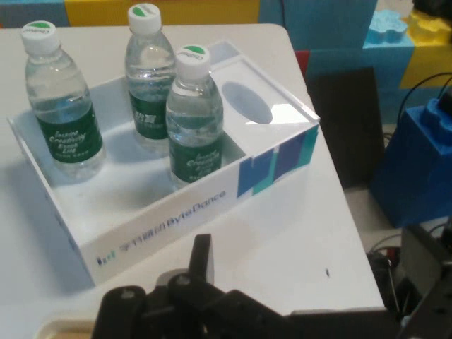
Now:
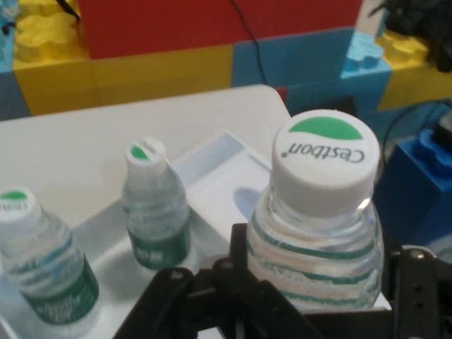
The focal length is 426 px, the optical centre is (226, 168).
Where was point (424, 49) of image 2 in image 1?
[447, 30]
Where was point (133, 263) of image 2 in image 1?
[135, 139]
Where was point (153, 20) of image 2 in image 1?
out of view
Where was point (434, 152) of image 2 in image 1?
[439, 119]
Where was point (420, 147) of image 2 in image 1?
[426, 113]
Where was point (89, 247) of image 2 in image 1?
[102, 116]
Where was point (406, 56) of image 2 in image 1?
[430, 35]
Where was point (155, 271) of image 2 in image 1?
[149, 138]
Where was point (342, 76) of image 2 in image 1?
[365, 47]
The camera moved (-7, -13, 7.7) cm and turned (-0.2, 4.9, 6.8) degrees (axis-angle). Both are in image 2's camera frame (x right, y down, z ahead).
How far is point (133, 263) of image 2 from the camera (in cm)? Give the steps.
Same point in image 1: (135, 139)
Lens distortion: small
Without the rotation = (135, 139) rotated by (0.2, -4.9, -6.8) degrees = (93, 150)
Parallax in y = 150 - 263 = -113 px
Pixels from centre = 150 - 168 = -18 px
Depth = (focal length · move down - pixels from centre · move ahead) / parallax = (426 · (-13) - (-18) · 7.7) / (-113) = (-5538 - (-138.6)) / (-113) = -5399.4 / (-113) = 47.8 cm
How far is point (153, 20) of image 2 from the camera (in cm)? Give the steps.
Same point in image 1: out of view, so can't triangulate
Depth ≈ 83.9 cm
